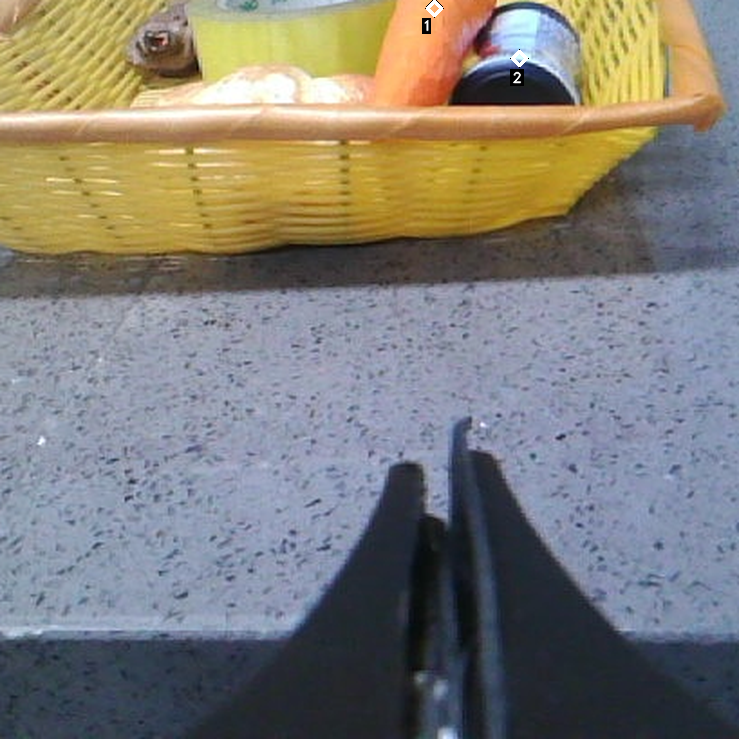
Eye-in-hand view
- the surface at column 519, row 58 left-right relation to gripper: right
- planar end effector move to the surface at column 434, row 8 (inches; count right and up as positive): (+0, +2)
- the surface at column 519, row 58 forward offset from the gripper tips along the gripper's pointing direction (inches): 9
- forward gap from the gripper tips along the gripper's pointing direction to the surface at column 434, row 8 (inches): 9
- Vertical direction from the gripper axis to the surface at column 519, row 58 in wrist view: up
